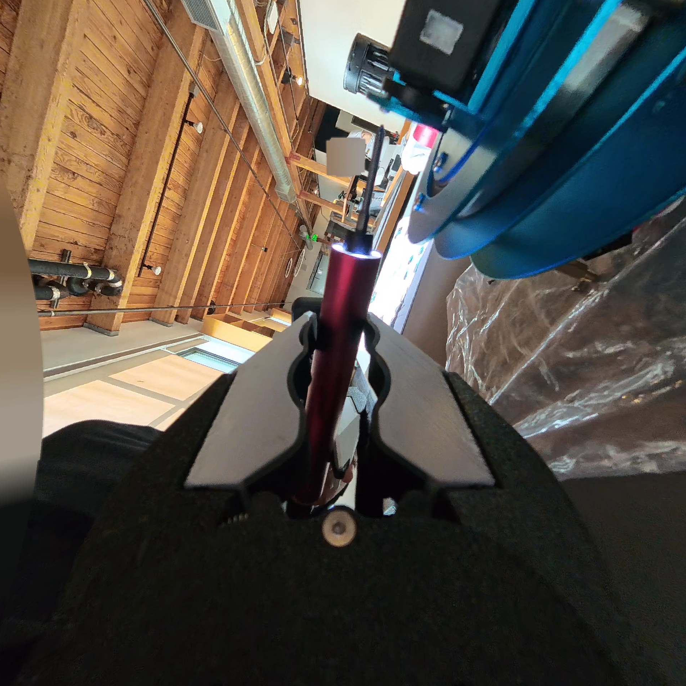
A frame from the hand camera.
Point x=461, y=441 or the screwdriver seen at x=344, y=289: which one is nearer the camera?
Point x=461, y=441 is in front.
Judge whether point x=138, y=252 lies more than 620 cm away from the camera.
No.
